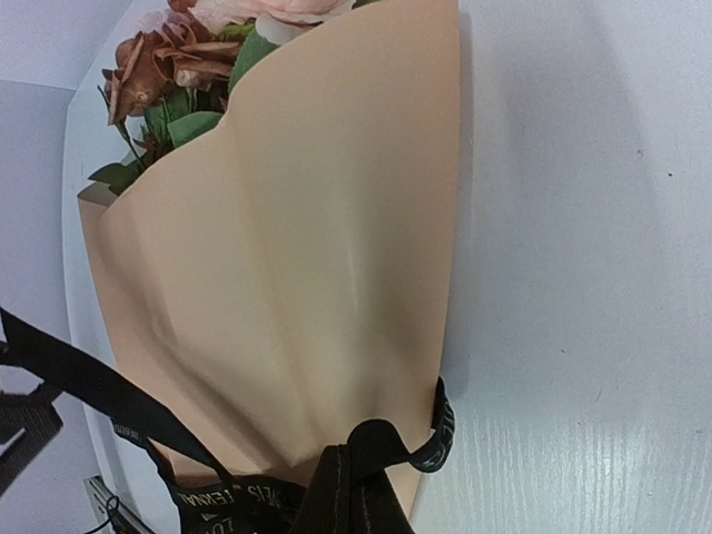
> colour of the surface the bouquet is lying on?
White, slightly bluish
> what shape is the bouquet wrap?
It's a rough cone that narrows toward the ribbon end.
> Depth estimate for the spot at pixel (125,209), please. Reply in plain English.
The spot at pixel (125,209) sits about 180 mm away.
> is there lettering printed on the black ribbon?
Yes, pale lettering.
> What's the depth of the paper @ (300,256) in this frame? Reply in plain English.
About 119 mm from the camera.
